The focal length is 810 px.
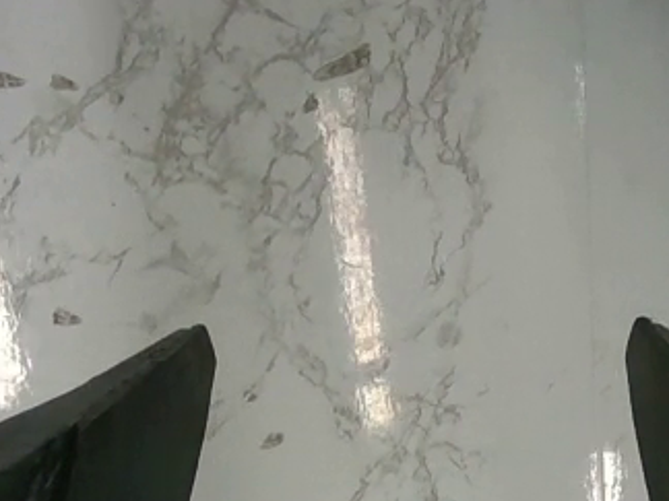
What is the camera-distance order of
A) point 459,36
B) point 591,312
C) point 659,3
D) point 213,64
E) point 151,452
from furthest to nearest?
point 591,312, point 659,3, point 459,36, point 213,64, point 151,452

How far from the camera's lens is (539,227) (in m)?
0.376

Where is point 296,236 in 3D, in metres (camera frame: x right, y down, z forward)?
(-0.015, -0.006, 0.344)

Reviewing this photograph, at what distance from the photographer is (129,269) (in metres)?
0.328

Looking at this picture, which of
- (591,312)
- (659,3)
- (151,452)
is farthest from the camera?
(591,312)

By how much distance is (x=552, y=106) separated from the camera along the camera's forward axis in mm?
360

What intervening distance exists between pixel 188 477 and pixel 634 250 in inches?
12.24

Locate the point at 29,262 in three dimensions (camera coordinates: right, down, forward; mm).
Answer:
(-114, 5, 317)

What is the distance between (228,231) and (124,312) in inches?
2.02

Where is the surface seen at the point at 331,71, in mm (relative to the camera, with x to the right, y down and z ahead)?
(-1, -73, 329)

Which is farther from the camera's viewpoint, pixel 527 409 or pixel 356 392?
pixel 527 409

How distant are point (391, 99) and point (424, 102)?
0.015 m

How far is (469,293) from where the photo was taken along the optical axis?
374 millimetres

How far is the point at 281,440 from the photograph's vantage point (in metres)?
0.367

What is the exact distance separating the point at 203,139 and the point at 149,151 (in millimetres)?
21

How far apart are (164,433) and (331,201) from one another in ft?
0.733

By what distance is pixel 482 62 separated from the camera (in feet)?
1.133

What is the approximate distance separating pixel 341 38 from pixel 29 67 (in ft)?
0.379

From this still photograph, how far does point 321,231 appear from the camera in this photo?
346 mm

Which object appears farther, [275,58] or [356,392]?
[356,392]

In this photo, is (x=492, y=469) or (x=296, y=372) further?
(x=492, y=469)

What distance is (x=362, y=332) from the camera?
14.35 inches

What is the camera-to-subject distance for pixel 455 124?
350mm
